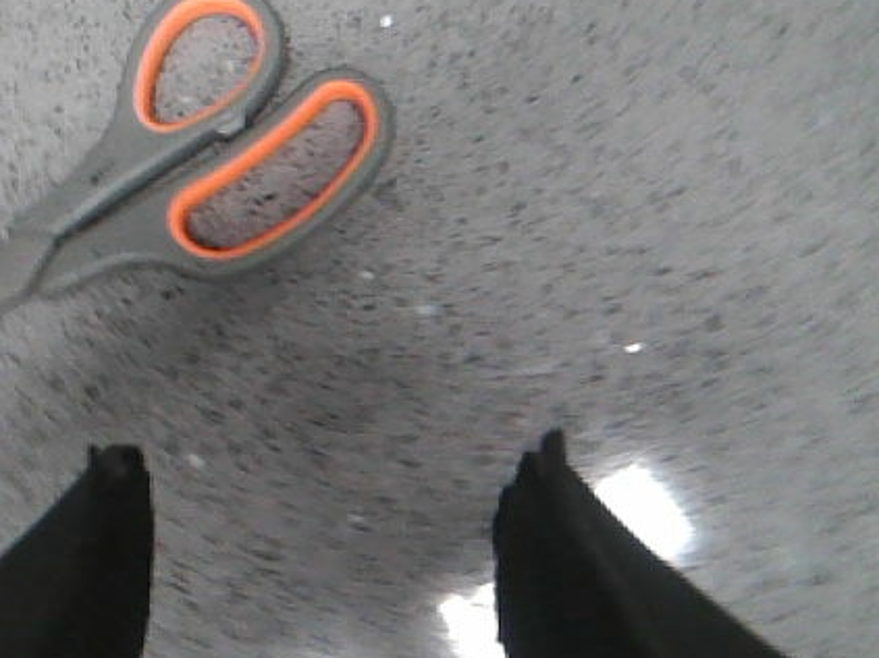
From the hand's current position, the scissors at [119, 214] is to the left.
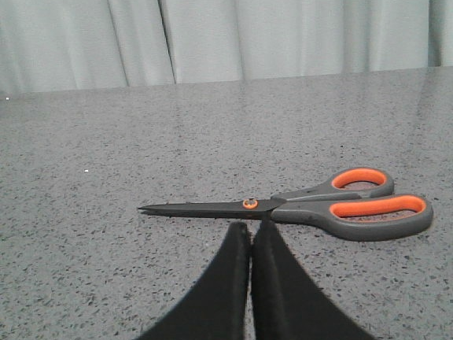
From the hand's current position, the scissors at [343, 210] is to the right.
